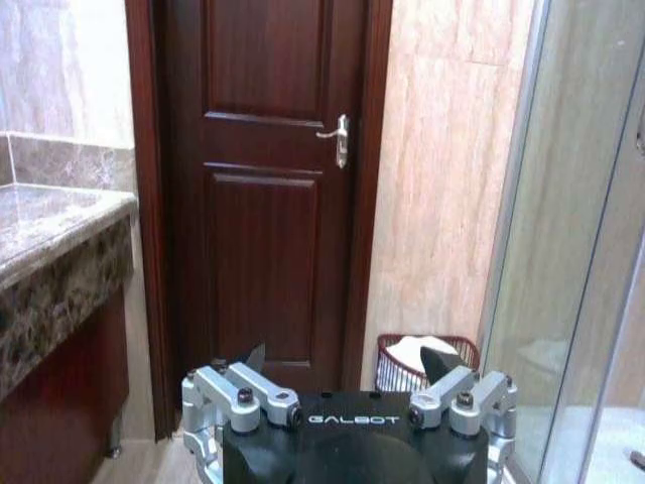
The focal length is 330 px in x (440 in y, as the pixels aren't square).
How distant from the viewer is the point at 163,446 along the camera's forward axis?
1321 millimetres

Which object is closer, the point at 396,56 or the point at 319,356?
the point at 396,56

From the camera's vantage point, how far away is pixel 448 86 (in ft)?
3.800

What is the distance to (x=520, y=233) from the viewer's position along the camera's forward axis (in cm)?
120.8

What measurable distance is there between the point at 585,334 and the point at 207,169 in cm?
128.8

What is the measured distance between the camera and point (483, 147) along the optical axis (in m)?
1.217

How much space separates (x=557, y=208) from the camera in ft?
3.435

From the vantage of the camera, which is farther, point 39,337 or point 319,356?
point 319,356

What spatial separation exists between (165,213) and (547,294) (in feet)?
4.338

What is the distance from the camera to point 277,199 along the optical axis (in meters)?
1.274

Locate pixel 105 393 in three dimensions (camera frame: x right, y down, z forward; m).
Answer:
(-0.757, 0.381, 1.117)

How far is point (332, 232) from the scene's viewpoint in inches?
52.12

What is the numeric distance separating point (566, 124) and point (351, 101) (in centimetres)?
70.6

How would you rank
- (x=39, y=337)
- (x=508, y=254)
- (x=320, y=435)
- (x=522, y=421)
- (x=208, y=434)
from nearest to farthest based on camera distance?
(x=320, y=435), (x=208, y=434), (x=39, y=337), (x=522, y=421), (x=508, y=254)

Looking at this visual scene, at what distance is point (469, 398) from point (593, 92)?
1.147 metres

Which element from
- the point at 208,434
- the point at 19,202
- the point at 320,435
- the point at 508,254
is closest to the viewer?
the point at 320,435

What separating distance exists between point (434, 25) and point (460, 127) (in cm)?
27.8

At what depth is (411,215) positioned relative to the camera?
48.80 inches

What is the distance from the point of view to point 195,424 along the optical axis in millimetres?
164

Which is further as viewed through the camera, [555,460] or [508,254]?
[508,254]

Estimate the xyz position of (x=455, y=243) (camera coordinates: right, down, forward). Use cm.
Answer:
(50.4, -0.6, 128.3)

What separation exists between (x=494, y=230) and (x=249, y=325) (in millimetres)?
1033

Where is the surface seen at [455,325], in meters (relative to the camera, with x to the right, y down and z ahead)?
(0.534, 0.248, 1.357)
